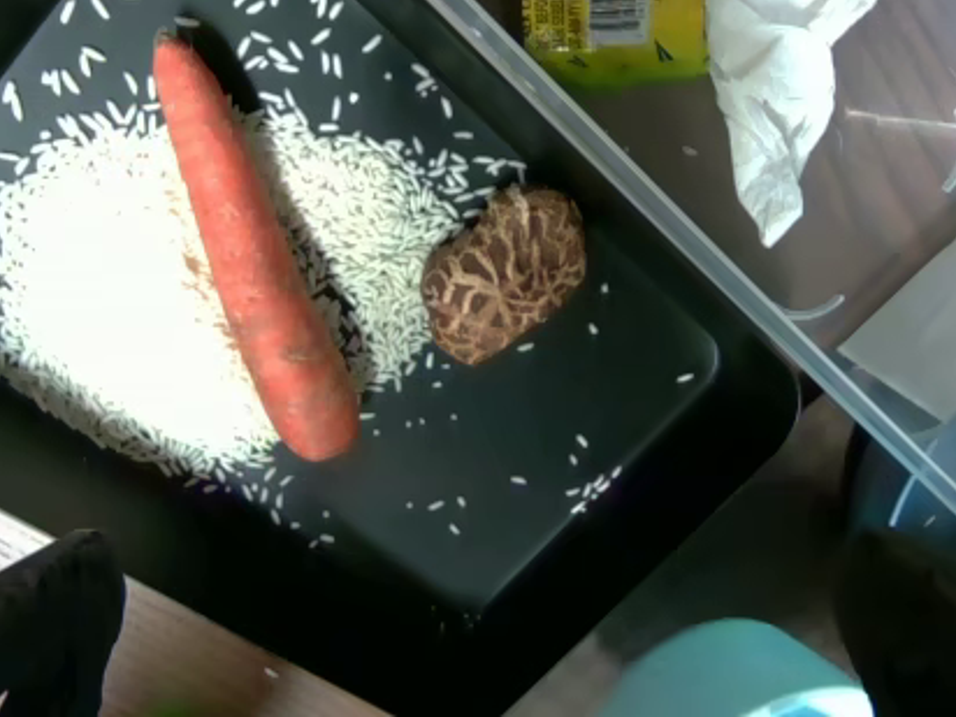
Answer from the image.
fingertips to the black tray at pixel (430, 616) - Left by 1.9 centimeters, down by 17.9 centimeters, forward by 14.9 centimeters.
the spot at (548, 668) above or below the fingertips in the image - Below.
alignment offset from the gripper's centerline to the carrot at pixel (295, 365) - Left by 5.5 centimeters, down by 4.7 centimeters.
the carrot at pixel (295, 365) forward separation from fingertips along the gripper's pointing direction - 12.6 centimeters.
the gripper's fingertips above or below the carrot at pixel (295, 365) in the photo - Below.
